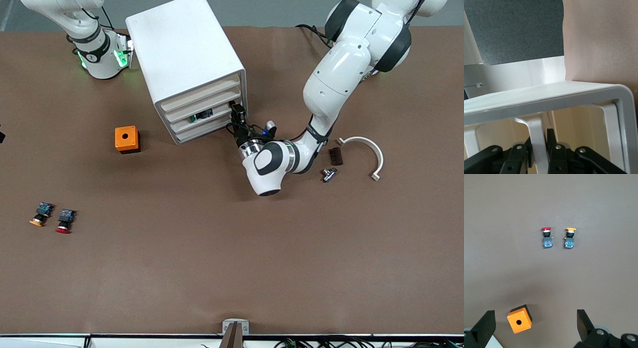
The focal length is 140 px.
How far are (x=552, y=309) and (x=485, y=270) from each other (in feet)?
1.072

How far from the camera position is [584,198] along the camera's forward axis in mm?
552

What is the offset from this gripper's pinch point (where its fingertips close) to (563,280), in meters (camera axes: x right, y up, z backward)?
(0.069, -0.019, -0.426)

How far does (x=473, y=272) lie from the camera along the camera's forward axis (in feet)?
1.903

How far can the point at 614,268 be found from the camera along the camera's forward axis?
1.920 ft

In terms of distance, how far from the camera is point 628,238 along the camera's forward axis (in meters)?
0.572

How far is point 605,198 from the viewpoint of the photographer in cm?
55.3

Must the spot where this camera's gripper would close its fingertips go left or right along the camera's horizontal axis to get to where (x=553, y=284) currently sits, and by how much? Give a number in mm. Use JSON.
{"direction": "right", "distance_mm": 27}

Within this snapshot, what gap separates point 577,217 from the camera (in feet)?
1.839

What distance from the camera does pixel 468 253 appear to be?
22.47 inches

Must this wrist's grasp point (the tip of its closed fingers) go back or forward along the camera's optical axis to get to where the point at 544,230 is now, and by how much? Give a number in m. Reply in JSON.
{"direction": "forward", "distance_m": 0.380}

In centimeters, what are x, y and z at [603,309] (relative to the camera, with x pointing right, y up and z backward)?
(22.5, -20.5, -60.5)

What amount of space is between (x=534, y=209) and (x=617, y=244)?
1.186ft

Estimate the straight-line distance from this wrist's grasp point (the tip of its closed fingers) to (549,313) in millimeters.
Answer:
472

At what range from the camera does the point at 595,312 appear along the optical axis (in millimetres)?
606

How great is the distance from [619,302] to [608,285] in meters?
0.089

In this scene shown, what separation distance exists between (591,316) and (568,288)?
0.160 metres

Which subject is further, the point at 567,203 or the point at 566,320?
the point at 566,320

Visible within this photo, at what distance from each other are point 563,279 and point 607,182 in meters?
0.418

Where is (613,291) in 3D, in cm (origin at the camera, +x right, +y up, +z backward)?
(26.1, -12.9, -59.7)

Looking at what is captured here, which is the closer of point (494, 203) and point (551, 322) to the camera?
point (494, 203)

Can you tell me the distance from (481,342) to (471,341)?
2.8 centimetres

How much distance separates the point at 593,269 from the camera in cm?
58.5

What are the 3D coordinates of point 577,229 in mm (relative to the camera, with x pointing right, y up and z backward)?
(105, 127, -566)

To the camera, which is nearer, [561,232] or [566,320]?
[561,232]
